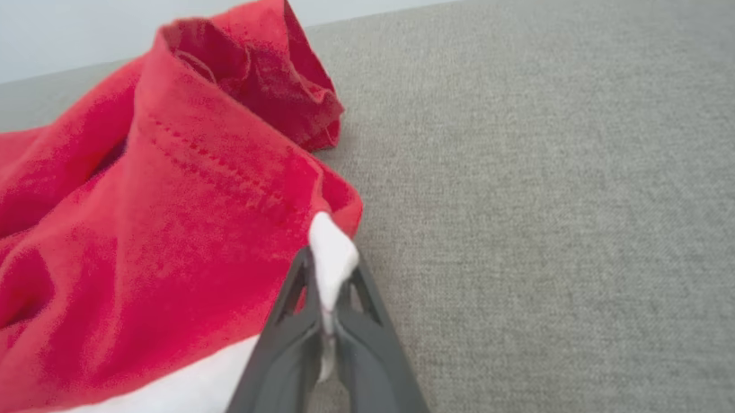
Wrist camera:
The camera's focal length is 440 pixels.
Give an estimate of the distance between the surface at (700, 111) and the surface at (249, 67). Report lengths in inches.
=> About 6.9 in, straight-line.
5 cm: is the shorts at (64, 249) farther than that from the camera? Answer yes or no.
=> Yes
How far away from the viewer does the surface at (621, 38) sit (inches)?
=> The depth is 9.1 in.
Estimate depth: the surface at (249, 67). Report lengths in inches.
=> Roughly 5.7 in from the viewpoint.
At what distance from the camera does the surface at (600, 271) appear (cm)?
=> About 13.7 cm from the camera.
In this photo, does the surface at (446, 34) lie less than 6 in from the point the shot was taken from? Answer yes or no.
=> No
